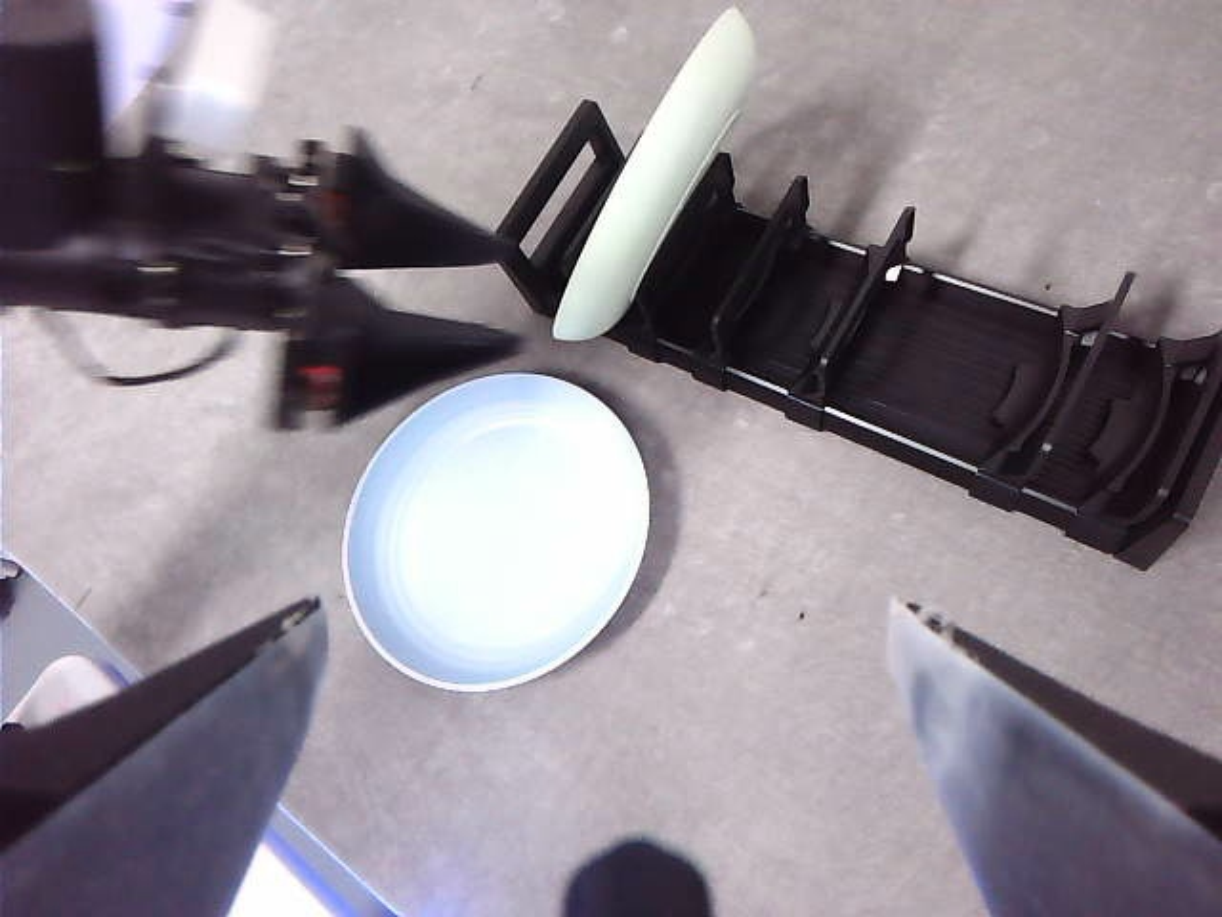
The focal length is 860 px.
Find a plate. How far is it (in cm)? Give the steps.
Position in the image: (499, 526)
Opposite edges: (422, 679), (569, 385)
Span in pixels = sqrt((569 - 422)**2 + (679 - 385)**2) = 329 px
True span ~ 19.6 cm
Depth = focal length * true span / span in pixels = 860 * 19.6 / 329 = 51.2 cm
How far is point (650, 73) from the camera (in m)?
0.647
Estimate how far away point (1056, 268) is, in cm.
50.8
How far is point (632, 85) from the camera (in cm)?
64.7
